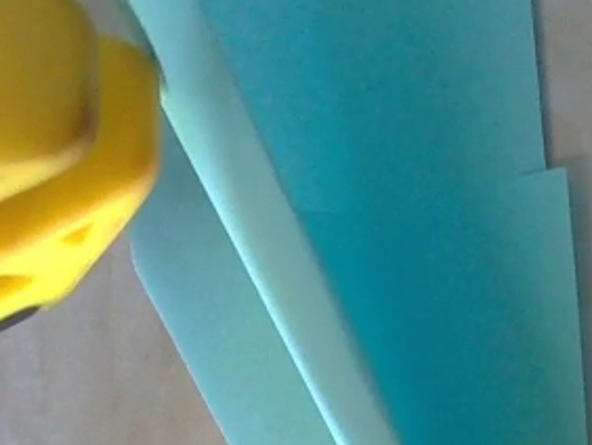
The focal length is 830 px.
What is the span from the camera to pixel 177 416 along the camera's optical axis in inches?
5.95

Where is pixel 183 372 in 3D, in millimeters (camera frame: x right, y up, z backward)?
(-20, -27, -150)

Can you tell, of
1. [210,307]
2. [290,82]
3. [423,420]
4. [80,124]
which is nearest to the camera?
[80,124]

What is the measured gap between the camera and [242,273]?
13.5 cm

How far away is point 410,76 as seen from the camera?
10.3cm

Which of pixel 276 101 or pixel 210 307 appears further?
pixel 210 307

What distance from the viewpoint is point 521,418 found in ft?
0.28

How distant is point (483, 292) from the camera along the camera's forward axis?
92 mm

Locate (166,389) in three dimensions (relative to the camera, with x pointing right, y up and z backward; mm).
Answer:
(-23, -31, -155)

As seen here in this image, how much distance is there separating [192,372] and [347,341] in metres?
0.05

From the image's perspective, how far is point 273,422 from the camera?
12.7 cm

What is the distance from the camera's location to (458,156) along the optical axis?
9.7 centimetres

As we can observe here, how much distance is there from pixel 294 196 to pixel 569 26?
0.04 m

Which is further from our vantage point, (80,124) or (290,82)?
(290,82)

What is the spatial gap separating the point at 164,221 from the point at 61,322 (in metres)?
0.05

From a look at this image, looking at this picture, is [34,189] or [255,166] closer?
[34,189]

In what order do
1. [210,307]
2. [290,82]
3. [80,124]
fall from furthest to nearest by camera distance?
1. [210,307]
2. [290,82]
3. [80,124]

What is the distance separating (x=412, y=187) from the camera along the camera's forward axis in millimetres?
102

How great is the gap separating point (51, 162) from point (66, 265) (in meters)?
0.03

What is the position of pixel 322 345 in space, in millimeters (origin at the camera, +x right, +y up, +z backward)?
(4, -17, -112)

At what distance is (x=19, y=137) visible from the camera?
0.07m

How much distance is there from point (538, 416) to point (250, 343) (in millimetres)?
58

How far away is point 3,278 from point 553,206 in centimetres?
6.4
